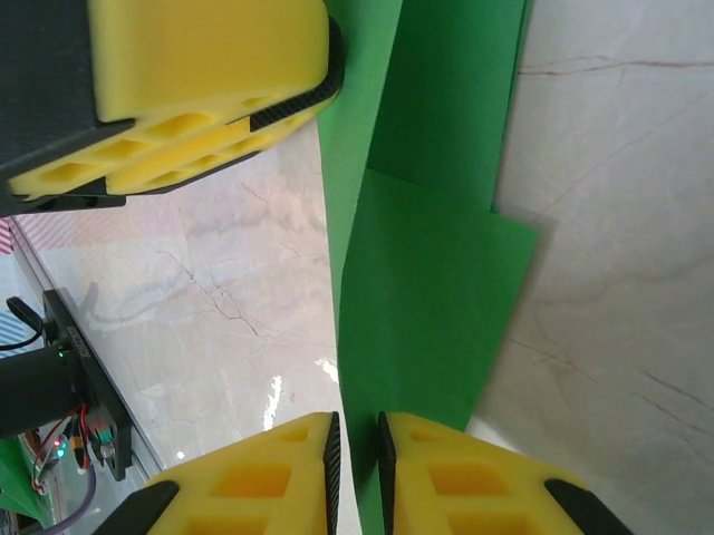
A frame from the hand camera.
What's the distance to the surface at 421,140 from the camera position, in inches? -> That's 3.6 inches.
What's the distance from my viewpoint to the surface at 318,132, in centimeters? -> The surface at 318,132 sits about 11.4 centimeters away.
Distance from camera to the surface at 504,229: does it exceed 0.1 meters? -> no
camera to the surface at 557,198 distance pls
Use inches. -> It's roughly 3.1 inches from the lens.
